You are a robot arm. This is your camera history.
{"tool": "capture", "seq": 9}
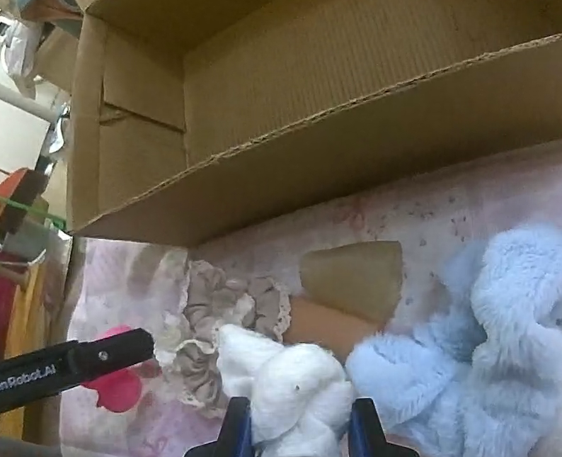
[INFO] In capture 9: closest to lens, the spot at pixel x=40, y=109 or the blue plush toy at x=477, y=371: The blue plush toy at x=477, y=371.
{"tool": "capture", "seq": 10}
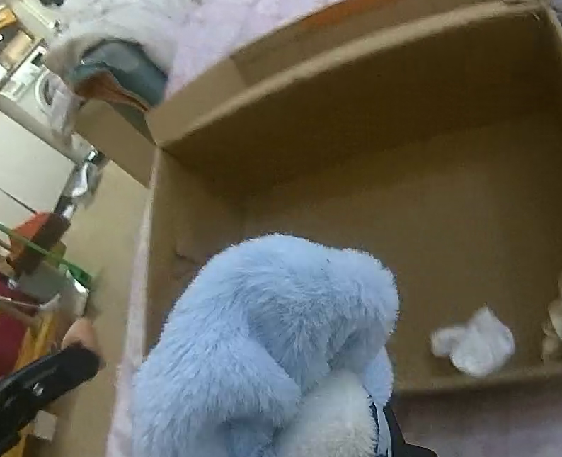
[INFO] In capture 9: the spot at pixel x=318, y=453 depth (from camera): 10 cm.
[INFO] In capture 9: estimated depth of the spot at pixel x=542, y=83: 13 cm.
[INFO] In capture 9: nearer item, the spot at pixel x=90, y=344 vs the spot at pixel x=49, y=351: The spot at pixel x=49, y=351.
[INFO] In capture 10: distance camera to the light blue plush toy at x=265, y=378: 7 cm.
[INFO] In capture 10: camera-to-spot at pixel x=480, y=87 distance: 25 cm.
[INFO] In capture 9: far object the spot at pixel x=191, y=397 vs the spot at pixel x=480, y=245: The spot at pixel x=191, y=397.
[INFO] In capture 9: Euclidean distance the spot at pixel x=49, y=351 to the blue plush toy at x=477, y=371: 16 cm.
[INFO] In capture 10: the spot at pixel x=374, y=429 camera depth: 7 cm.
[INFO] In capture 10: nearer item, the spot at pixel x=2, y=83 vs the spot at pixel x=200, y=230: The spot at pixel x=200, y=230.
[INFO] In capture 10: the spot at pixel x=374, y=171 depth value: 33 cm.
